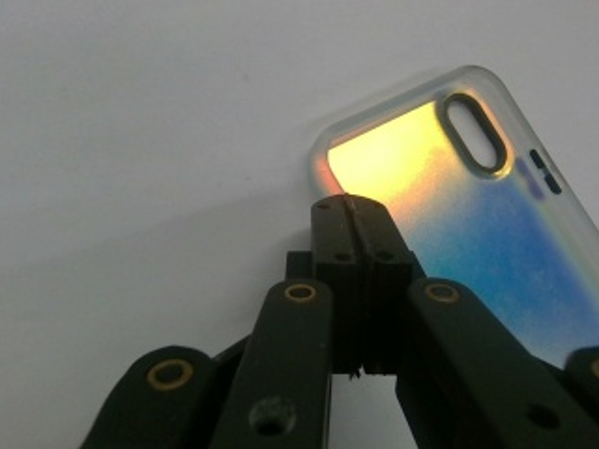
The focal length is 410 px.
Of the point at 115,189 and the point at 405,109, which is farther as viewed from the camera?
the point at 405,109

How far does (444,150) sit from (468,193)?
17 mm

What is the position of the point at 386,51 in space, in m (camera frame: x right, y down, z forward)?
(0.030, -0.060, 0.140)

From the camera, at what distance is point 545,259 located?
12.4 cm

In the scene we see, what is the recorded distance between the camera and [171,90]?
11.5 cm

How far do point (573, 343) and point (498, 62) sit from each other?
103mm

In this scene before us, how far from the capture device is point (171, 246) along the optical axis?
0.338ft

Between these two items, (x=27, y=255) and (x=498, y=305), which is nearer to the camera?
(x=27, y=255)

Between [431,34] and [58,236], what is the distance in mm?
138

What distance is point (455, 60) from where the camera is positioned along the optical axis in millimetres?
147

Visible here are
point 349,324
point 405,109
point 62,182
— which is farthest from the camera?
point 405,109

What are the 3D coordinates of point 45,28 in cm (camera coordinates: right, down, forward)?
(-6.9, -5.3, 11.0)

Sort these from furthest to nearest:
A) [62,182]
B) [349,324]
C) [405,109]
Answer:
1. [405,109]
2. [62,182]
3. [349,324]

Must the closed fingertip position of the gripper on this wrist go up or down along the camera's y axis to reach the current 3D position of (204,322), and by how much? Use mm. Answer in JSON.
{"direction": "down", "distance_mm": 22}

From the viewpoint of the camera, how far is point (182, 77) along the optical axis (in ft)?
0.38

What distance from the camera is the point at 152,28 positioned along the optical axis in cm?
11.9

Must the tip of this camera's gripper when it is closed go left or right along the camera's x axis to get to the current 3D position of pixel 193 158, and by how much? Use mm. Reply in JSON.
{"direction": "left", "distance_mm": 40}

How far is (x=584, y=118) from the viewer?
0.514 ft

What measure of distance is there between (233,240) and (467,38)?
0.12 m

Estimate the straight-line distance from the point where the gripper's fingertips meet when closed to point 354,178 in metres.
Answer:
0.02

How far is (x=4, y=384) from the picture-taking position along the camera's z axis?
0.282 feet

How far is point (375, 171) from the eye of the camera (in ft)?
0.41

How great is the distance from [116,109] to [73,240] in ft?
0.12

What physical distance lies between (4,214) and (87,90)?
0.04m

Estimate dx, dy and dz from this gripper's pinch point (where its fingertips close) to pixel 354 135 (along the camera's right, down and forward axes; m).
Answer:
(0.006, -0.030, 0.016)

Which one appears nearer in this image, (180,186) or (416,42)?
(180,186)

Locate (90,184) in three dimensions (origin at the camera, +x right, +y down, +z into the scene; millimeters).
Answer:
(-52, -10, 102)
